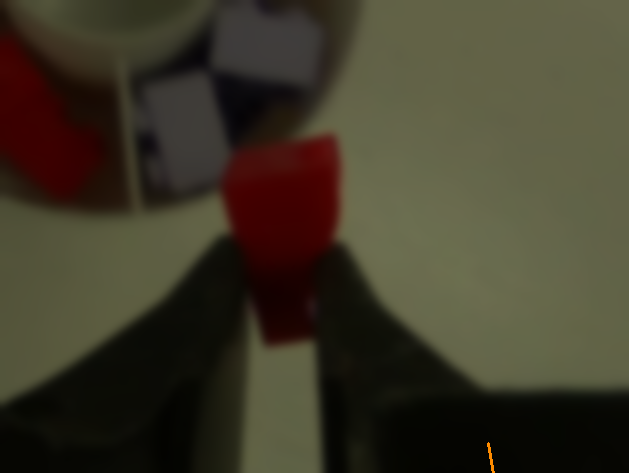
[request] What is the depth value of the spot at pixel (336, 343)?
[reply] 9.4cm
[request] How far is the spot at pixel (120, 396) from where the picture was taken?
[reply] 7.8cm
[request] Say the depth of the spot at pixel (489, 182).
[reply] 34.2cm
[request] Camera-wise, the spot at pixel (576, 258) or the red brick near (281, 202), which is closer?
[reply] The red brick near (281, 202)
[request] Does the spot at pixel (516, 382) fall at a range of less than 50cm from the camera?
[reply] Yes
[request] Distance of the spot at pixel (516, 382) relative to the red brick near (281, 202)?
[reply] 24.5cm
